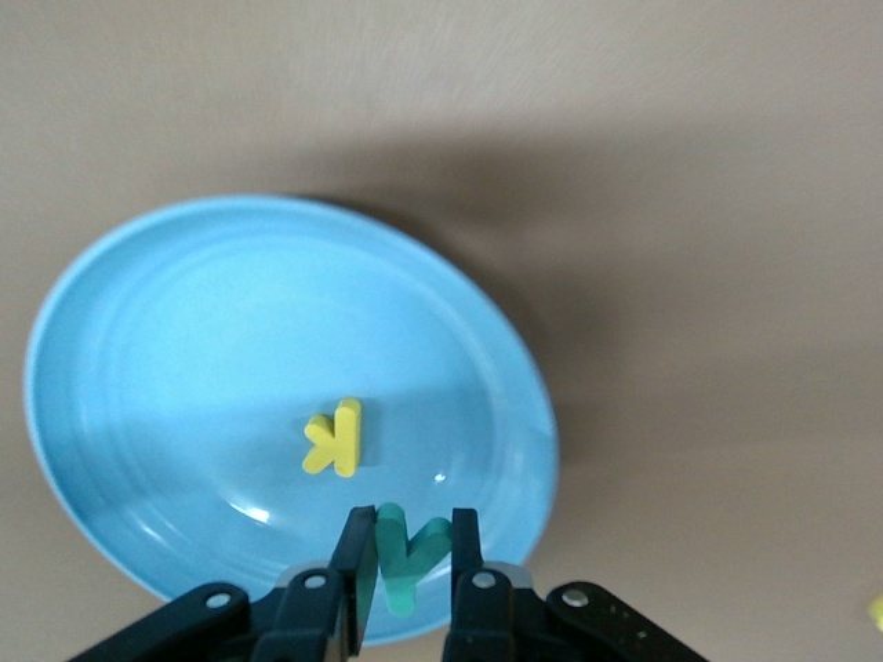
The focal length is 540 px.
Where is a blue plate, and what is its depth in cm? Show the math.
Pixel: (222, 320)
Edge pixels: (29, 425), (530, 357)
Apparent span = √((530 - 29)² + (425 - 357)²) = 506 px
Physical span ≈ 18.7 cm
Depth = focal length · physical span / apparent span = 540 · 18.7 / 506 = 20.0 cm
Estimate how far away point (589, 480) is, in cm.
23.0
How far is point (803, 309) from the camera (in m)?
0.197
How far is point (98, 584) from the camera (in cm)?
26.8
